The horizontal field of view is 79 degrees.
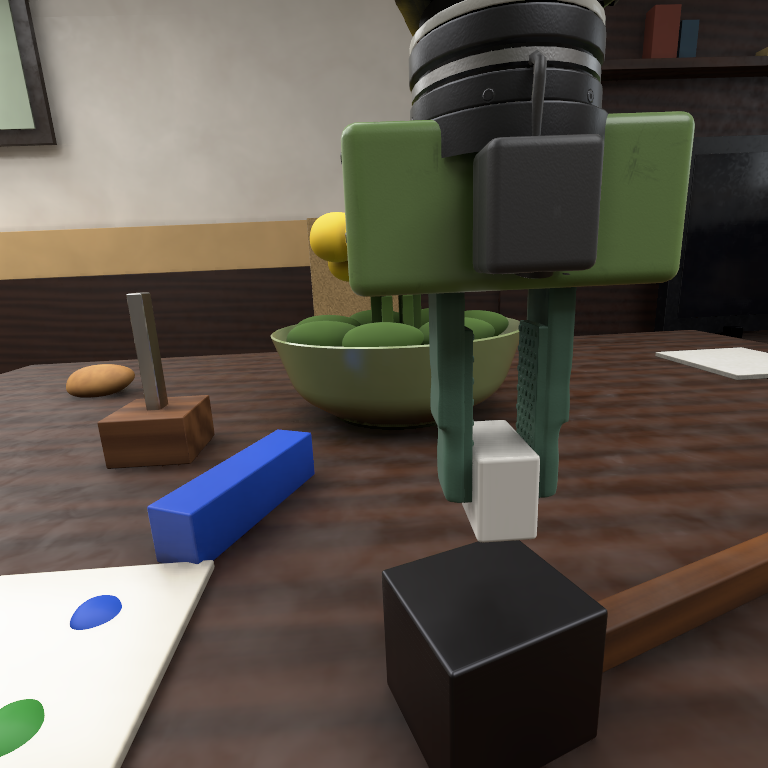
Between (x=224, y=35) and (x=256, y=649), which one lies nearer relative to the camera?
(x=256, y=649)

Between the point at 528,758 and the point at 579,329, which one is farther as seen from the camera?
the point at 579,329

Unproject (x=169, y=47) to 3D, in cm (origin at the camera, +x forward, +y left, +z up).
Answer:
(214.0, 99.4, 156.0)

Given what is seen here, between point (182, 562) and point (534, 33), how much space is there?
1.249ft

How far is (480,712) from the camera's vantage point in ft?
0.600

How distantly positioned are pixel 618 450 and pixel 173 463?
530 millimetres

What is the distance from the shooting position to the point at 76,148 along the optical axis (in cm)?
221.8

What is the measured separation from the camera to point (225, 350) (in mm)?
2401

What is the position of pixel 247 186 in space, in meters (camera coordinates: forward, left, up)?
(2.304, 0.681, 0.985)

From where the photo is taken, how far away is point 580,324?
2.444 metres

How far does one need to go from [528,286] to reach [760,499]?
0.422m

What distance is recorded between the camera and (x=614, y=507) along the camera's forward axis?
0.420m

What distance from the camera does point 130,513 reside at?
0.448 meters

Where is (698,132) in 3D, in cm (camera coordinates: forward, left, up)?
(224.6, -153.0, 122.3)

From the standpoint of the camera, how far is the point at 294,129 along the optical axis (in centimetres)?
225.4

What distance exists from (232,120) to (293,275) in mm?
781

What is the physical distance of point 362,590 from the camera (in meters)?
0.327

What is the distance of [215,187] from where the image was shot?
2.296 metres

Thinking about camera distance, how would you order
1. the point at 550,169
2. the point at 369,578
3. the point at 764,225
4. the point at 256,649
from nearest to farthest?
the point at 550,169 → the point at 256,649 → the point at 369,578 → the point at 764,225

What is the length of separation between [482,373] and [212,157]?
2.223 m

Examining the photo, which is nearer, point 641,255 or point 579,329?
point 641,255

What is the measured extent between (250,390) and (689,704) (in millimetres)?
794

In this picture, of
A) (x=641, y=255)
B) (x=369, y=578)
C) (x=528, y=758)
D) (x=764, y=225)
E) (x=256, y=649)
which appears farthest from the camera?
(x=764, y=225)
